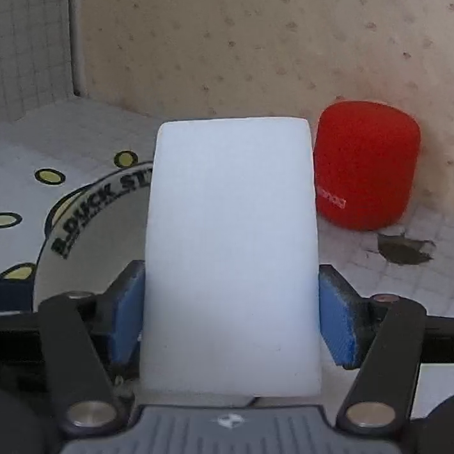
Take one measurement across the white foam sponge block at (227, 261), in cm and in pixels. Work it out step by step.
Actual span ≈ 5.0 cm
Edges: (145, 263), (318, 259)
Apparent span = sqrt((318 - 145)^2 + (263 - 259)^2) = 173 px
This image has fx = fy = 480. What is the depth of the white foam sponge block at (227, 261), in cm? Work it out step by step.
Distance from the camera = focal length * actual span / apparent span = 480 * 5.0 / 173 = 13.9 cm
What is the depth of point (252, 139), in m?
0.150
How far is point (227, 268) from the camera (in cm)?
13.3
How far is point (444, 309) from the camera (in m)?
0.266
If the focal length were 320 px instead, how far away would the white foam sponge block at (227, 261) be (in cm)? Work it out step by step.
Distance from the camera = focal length * actual span / apparent span = 320 * 5.0 / 173 = 9.2 cm
